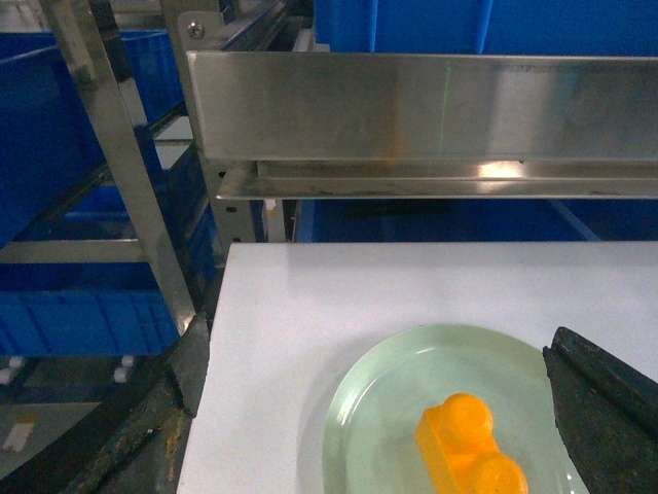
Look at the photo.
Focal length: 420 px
fingertip-to-green plate at pixel (x=432, y=360) lateral offset: right by 6.0cm
the green plate at pixel (x=432, y=360) offset from the fingertips along pointing direction: 14.3cm
